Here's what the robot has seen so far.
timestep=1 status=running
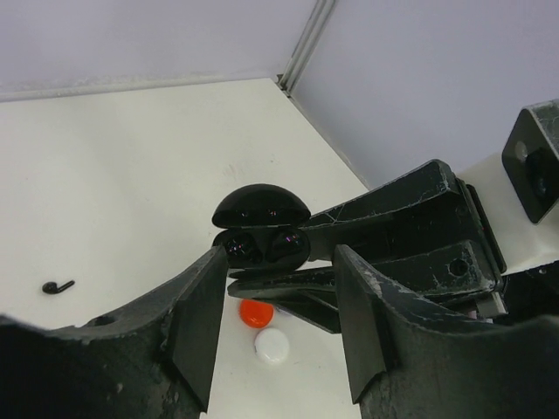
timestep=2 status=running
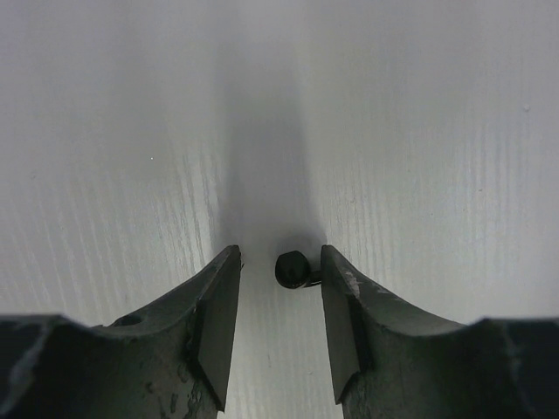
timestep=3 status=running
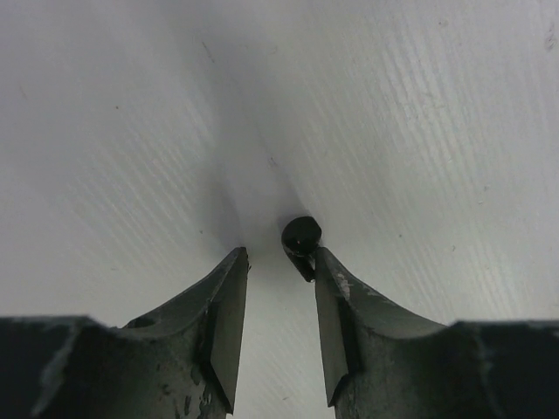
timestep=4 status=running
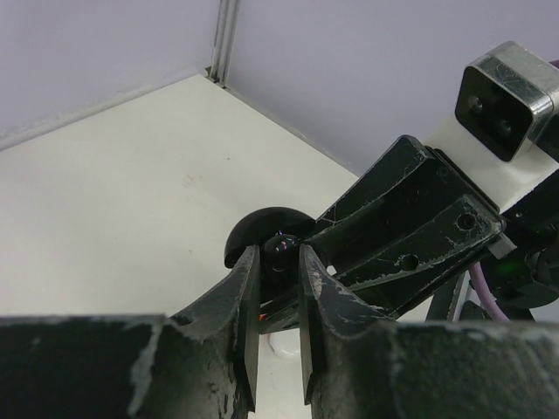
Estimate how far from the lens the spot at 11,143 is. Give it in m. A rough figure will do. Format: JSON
{"estimate_m": 0.54}
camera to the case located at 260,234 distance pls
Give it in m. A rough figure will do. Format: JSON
{"estimate_m": 0.15}
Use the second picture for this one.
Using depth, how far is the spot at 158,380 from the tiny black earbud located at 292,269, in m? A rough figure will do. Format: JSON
{"estimate_m": 0.09}
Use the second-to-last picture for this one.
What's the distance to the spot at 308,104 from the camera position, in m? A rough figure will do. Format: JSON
{"estimate_m": 0.12}
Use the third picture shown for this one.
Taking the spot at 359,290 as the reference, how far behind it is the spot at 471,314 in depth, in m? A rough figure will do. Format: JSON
{"estimate_m": 0.07}
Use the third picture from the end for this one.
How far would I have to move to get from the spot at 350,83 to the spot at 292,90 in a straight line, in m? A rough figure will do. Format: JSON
{"estimate_m": 0.02}
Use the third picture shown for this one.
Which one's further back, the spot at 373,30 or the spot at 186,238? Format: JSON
{"estimate": "spot at 186,238"}
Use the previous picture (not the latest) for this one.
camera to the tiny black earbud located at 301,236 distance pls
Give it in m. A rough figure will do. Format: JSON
{"estimate_m": 0.14}
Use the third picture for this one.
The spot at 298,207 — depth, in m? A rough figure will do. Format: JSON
{"estimate_m": 0.14}
